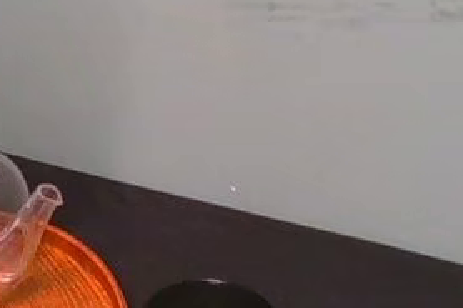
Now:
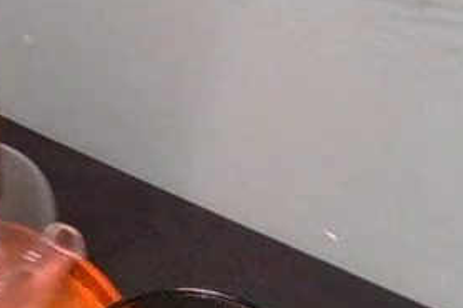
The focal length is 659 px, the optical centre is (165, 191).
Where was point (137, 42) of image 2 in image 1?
[62, 60]
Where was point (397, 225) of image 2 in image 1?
[279, 171]
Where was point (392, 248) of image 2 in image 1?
[278, 190]
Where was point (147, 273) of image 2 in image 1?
[98, 234]
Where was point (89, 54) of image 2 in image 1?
[22, 75]
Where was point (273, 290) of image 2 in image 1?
[196, 232]
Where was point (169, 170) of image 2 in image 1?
[100, 160]
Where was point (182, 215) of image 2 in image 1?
[117, 192]
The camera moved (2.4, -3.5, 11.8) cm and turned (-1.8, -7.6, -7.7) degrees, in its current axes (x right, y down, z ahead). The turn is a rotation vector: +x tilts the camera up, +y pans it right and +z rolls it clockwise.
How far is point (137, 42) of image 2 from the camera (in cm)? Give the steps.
Match in image 1: (62, 60)
Lens distortion: small
Without the rotation = (62, 60) rotated by (1.8, 7.6, 7.7) degrees = (169, 33)
Disparity in x = 169 - 137 = 32 px
Pixels from centre = 169 - 165 = 4 px
Depth = (focal length · move right - pixels from centre · move ahead) / disparity = (659 · 2.4 - 4 · 11.8) / 32 = (1581.6 - 47.2) / 32 = 1534.4 / 32 = 48.0 cm
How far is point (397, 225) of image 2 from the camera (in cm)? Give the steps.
Match in image 1: (279, 171)
Lens distortion: small
Without the rotation = (279, 171) rotated by (1.8, 7.6, 7.7) degrees = (375, 171)
Disparity in y = 171 - 225 = -54 px
Pixels from centre = 171 - 191 = -20 px
Depth = (focal length · move down - pixels from centre · move ahead) / disparity = (659 · (-3.5) - (-20) · 11.8) / (-54) = (-2306.5 - (-236)) / (-54) = -2070.5 / (-54) = 38.3 cm
